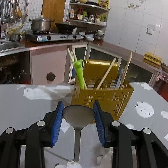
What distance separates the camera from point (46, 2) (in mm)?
1145

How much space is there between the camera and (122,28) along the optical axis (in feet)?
5.314

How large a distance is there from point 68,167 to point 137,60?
1.274m

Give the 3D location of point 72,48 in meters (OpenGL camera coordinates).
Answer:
(-0.143, 0.455, -1.320)

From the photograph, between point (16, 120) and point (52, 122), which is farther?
point (16, 120)

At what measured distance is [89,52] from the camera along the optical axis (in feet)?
5.091

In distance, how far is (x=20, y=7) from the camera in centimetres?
91.7

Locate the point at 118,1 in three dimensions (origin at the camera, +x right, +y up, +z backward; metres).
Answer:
(0.657, 1.490, -1.424)

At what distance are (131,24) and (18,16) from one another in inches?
69.00

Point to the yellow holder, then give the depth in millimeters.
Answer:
(103, 102), 263 millimeters

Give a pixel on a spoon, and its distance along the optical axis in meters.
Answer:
(78,116), 0.119 meters

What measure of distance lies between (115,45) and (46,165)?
6.160ft

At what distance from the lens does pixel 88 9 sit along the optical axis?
1.591m

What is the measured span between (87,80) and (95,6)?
173.9cm

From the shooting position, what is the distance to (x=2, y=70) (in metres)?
0.957

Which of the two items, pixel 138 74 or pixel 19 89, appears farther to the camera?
pixel 138 74

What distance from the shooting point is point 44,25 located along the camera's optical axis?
3.339ft

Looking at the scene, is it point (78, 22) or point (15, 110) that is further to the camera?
point (78, 22)

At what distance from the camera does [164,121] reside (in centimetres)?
33.9
